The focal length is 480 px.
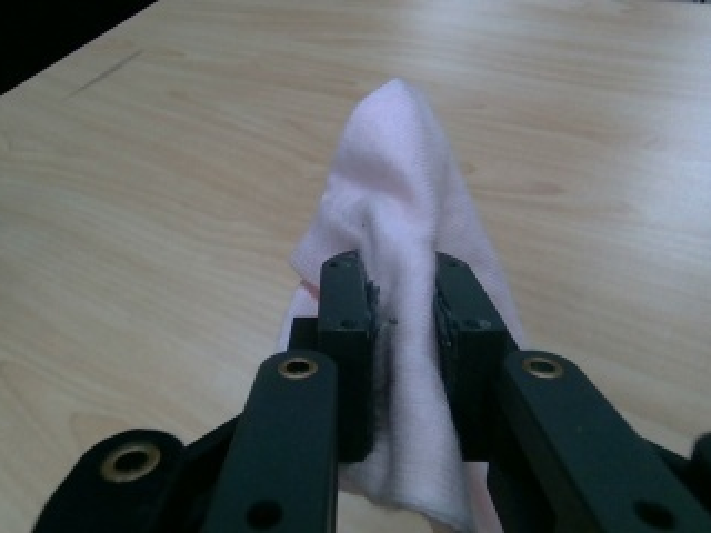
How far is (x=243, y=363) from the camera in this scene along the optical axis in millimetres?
219

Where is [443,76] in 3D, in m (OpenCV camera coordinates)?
(0.064, -0.138, 0.350)

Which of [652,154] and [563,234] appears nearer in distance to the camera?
[563,234]

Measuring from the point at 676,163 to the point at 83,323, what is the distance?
328mm

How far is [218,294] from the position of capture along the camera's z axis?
9.71 inches

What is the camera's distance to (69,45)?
0.514 meters

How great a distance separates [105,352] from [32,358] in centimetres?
3.8

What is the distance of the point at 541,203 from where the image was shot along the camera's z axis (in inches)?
10.17

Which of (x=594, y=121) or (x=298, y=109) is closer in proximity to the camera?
(x=594, y=121)

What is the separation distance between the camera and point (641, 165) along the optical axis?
266 millimetres

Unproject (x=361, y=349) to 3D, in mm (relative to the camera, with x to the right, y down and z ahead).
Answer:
(1, 13, 77)

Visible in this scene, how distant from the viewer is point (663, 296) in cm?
21.3

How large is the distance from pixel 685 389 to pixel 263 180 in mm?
240

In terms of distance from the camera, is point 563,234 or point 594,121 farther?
point 594,121

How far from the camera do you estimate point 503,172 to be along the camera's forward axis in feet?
0.910

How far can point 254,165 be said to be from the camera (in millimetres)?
312

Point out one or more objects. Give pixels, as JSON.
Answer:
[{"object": "pink cloth", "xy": [398, 180]}]

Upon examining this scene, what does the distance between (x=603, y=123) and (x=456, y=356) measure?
0.273 metres
